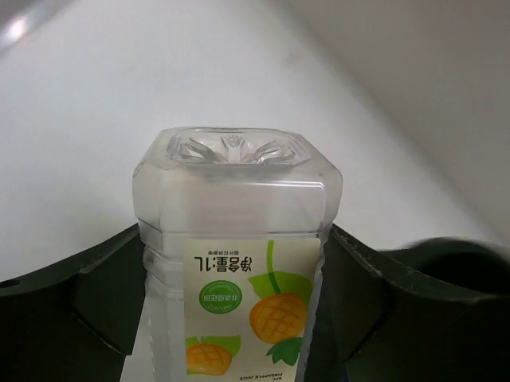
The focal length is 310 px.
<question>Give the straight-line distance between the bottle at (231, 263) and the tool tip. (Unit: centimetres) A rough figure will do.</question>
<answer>3</answer>
